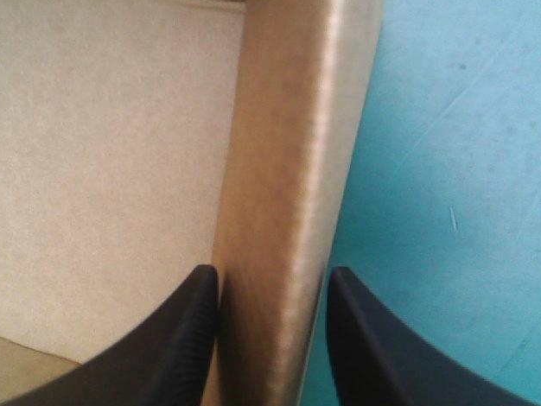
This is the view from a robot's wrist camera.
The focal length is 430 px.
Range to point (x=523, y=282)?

About 15.8 centimeters.

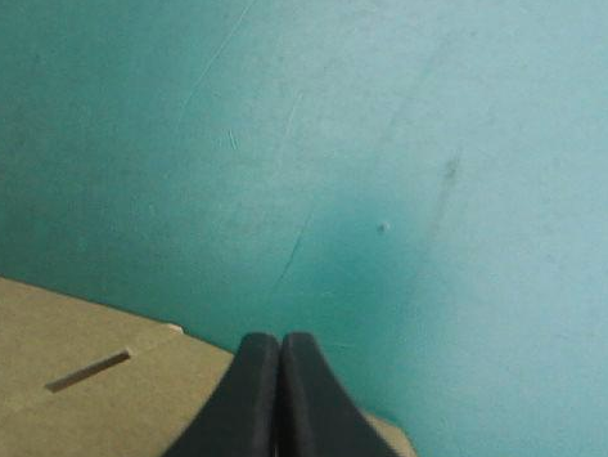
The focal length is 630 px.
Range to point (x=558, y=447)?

About 26.6 centimeters.

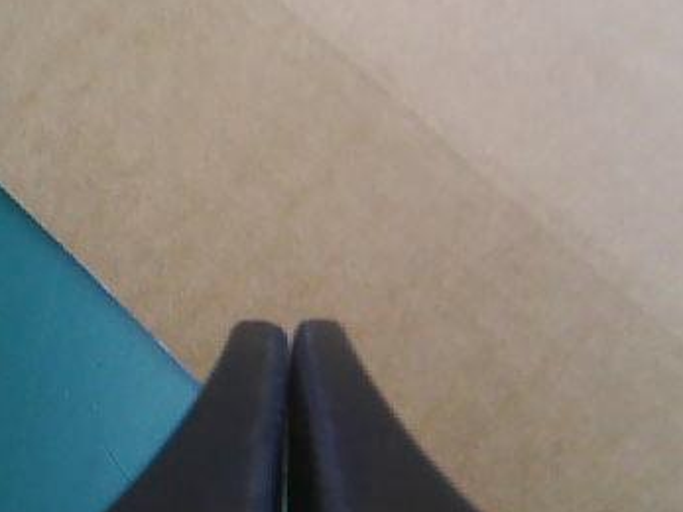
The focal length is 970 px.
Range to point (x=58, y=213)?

About 28.3 centimeters.

